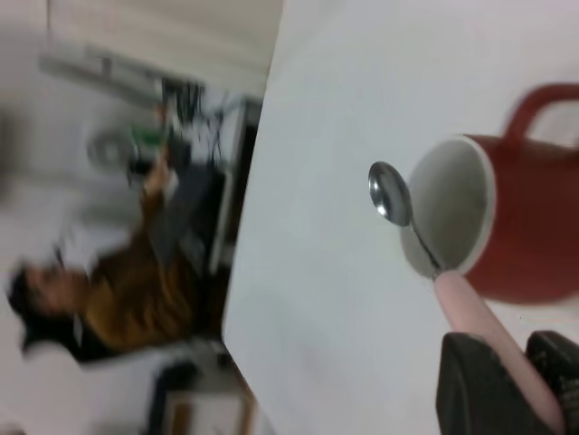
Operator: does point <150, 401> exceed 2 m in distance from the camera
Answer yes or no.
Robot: yes
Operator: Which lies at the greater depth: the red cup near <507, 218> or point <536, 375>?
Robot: The red cup near <507, 218> sits farther back.
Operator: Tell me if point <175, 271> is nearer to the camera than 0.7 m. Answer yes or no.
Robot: no
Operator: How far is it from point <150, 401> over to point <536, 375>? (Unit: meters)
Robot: Approximately 2.970 m.
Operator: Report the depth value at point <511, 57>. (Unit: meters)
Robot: The camera is 0.374 m from point <511, 57>.
